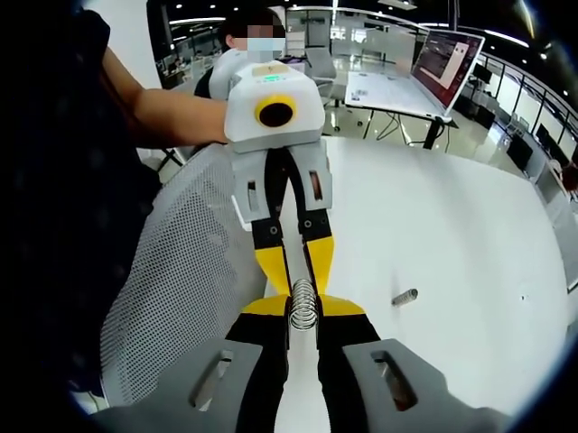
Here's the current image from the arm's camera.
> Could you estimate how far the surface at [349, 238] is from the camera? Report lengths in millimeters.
Approximately 308 mm.
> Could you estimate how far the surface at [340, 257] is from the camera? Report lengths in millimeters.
Approximately 288 mm.
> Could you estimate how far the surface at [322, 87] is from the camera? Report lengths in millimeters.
Approximately 1892 mm.
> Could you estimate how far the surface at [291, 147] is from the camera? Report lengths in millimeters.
Approximately 151 mm.
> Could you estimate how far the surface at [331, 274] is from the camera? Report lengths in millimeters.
Approximately 272 mm.
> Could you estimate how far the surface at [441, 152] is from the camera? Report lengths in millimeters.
Approximately 466 mm.
